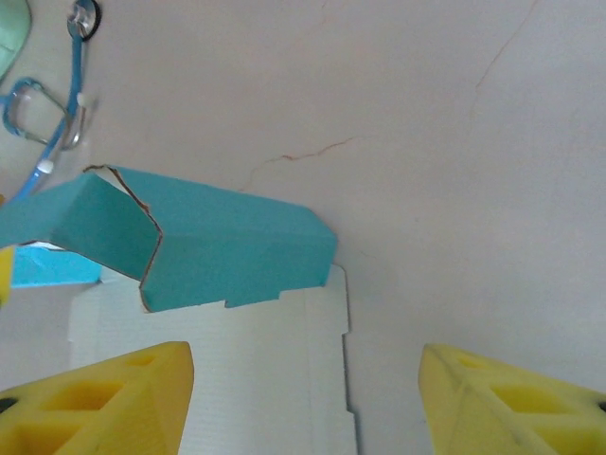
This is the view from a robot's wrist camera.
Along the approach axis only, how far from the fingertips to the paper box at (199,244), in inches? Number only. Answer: 1.2
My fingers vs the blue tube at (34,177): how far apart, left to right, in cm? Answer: left 27.2
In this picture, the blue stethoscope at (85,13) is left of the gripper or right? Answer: left
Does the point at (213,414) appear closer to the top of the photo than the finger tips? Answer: no
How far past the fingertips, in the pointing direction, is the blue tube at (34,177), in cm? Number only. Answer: 28.1
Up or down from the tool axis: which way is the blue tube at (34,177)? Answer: down
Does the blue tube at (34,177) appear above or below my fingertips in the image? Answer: above
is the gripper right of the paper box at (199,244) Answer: yes
